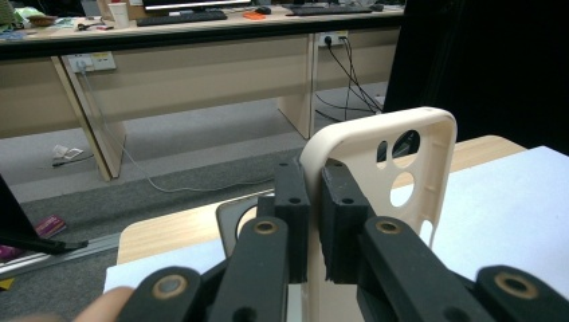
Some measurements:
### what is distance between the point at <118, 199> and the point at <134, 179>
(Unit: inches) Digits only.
6.8

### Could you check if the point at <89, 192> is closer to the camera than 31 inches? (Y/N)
N.

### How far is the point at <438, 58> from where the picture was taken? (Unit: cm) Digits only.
134.1

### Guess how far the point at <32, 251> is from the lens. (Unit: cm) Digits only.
118.8

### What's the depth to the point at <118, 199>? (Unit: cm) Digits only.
151.8

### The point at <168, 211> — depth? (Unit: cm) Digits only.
143.6

